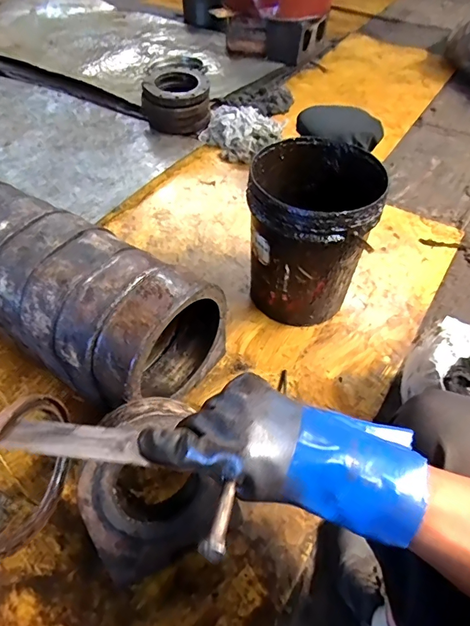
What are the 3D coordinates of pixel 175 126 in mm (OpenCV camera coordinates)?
(-238, -750, 1674)

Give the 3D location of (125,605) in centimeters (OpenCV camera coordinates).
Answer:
(-18.6, 50.0, 71.3)

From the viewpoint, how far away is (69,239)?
85.3 cm

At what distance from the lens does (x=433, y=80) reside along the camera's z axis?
2117 mm

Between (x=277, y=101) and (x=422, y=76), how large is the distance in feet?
2.814

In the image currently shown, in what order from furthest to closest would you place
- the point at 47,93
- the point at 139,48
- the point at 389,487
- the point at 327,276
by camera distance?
the point at 139,48 > the point at 47,93 > the point at 327,276 > the point at 389,487

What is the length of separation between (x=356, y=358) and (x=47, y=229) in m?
0.772

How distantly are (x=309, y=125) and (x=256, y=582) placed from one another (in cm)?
126.3

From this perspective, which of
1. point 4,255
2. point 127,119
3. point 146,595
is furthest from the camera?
point 127,119

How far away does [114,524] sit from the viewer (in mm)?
656

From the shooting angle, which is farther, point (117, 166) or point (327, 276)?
point (117, 166)

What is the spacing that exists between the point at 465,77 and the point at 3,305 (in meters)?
2.406

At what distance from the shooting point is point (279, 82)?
79.53 inches

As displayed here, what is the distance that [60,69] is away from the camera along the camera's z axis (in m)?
2.041

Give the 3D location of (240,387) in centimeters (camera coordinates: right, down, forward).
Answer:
(0.5, 6.7, 37.4)

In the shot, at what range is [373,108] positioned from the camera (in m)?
1.990

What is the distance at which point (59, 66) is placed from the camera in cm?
204.6

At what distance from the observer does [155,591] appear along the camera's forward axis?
0.731m

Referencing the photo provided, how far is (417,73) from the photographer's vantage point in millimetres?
2172

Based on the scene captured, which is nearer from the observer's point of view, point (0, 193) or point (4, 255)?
point (4, 255)

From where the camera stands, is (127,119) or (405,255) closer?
(405,255)

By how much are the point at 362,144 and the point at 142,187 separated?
0.751 meters

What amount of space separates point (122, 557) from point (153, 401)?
24.7cm
